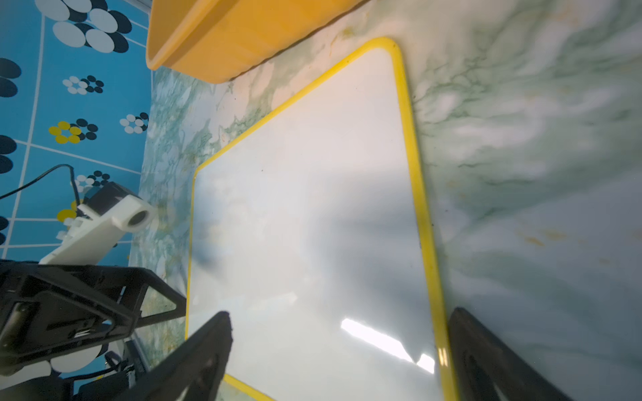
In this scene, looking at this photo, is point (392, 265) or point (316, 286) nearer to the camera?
point (392, 265)

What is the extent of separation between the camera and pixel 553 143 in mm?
84

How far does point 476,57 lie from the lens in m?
0.103

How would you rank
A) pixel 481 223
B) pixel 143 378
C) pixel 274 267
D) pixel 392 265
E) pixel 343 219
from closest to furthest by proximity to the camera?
1. pixel 143 378
2. pixel 481 223
3. pixel 392 265
4. pixel 343 219
5. pixel 274 267

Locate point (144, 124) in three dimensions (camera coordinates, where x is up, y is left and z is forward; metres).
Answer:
(0.183, 0.507, 0.606)

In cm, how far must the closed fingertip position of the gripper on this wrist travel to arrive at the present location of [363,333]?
3.5

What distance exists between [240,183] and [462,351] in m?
0.202

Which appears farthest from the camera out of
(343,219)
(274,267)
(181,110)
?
(181,110)

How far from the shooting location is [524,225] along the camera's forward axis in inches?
3.39

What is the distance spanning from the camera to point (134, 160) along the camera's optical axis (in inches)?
23.09

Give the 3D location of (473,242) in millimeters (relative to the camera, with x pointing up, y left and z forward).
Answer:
(-18, -60, 95)

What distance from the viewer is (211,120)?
278mm

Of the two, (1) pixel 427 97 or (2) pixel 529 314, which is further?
(1) pixel 427 97

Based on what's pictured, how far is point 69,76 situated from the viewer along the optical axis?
0.515 meters

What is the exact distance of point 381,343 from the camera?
113 mm

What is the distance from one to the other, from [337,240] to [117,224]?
10.19 inches

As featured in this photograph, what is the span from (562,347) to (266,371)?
16.8 cm

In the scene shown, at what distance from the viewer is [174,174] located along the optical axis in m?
0.358

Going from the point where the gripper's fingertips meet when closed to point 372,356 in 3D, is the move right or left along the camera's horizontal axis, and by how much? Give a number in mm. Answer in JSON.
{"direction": "right", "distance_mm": 21}

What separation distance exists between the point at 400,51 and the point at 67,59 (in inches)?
30.79

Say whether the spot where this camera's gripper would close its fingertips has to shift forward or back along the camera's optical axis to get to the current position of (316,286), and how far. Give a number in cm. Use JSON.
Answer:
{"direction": "forward", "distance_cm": 4.9}

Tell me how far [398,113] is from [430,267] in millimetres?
76

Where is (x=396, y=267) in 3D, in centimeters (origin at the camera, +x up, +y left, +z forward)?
(-3.3, -3.3, 11.3)

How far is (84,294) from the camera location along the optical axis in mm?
184

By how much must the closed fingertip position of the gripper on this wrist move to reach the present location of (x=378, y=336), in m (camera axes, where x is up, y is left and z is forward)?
(-0.016, -0.023, 0.020)

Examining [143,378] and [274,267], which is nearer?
[143,378]

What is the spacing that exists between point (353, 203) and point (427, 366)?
8.0 centimetres
